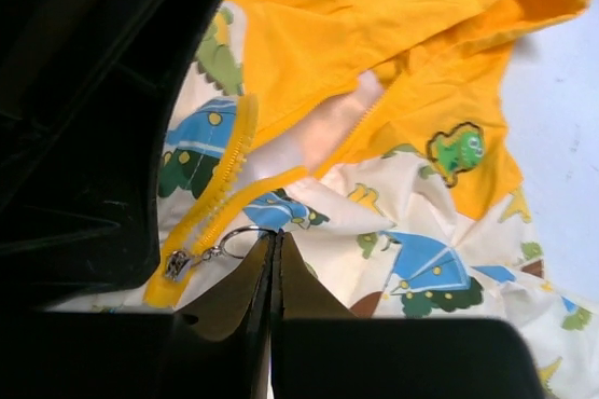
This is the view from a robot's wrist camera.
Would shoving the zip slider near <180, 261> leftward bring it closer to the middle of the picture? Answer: No.
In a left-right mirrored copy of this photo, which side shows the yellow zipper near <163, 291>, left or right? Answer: Right.
